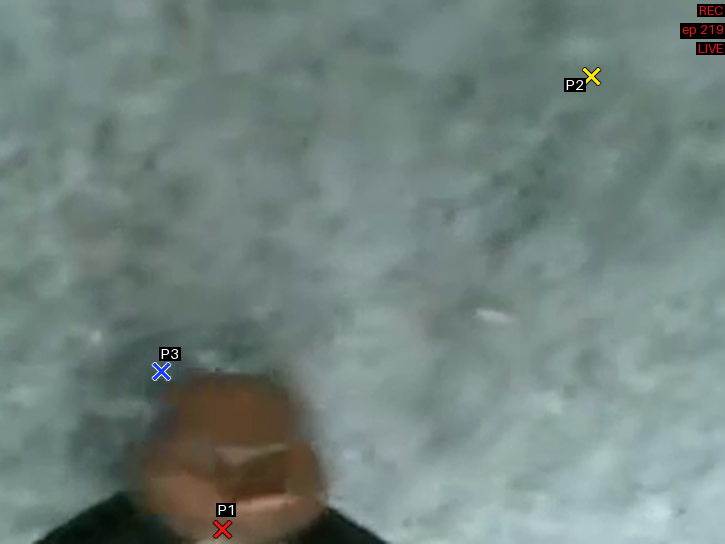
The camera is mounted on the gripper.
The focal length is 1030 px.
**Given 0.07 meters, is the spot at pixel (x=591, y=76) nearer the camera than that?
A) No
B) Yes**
A)

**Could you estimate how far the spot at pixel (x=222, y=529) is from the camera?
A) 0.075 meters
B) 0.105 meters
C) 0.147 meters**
B)

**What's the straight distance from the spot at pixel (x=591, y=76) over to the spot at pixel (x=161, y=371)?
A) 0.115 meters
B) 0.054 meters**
B)

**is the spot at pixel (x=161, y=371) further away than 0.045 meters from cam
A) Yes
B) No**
A)

